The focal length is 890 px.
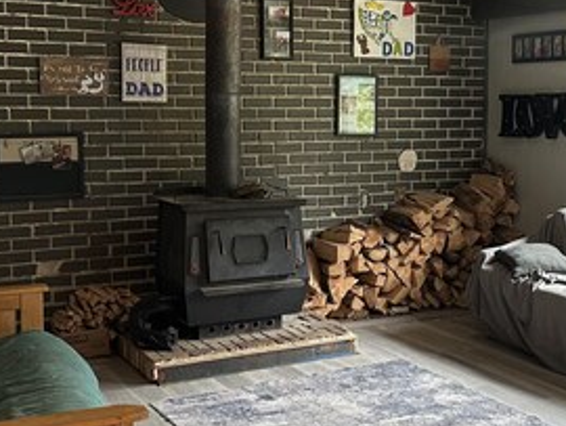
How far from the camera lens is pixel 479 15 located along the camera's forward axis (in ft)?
20.8

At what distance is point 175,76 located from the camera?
547 centimetres

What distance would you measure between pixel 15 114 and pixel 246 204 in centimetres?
141

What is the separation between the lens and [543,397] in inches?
171

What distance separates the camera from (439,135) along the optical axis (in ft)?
21.1

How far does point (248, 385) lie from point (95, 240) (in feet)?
4.63

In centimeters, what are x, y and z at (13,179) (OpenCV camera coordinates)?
(-151, -19, 516)

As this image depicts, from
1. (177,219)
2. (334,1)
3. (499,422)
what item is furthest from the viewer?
(334,1)

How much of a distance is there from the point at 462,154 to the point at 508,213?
1.86ft

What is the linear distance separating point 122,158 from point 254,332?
1.30 meters

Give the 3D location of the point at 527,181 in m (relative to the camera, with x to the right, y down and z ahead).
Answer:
(1.76, -0.23, 6.29)

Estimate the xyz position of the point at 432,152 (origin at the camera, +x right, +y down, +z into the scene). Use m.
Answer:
(1.10, -0.44, 6.43)

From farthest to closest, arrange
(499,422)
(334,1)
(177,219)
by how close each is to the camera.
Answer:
1. (334,1)
2. (177,219)
3. (499,422)

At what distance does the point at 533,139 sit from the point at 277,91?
1862 mm

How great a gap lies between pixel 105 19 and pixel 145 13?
0.78 feet

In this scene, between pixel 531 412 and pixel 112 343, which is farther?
pixel 112 343

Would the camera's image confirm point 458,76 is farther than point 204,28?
Yes

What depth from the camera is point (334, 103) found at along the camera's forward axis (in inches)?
236

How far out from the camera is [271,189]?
5.57 meters

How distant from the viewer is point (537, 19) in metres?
6.05

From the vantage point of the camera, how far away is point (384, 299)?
235 inches

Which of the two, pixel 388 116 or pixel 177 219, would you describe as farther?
pixel 388 116

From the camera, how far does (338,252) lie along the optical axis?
18.6 feet
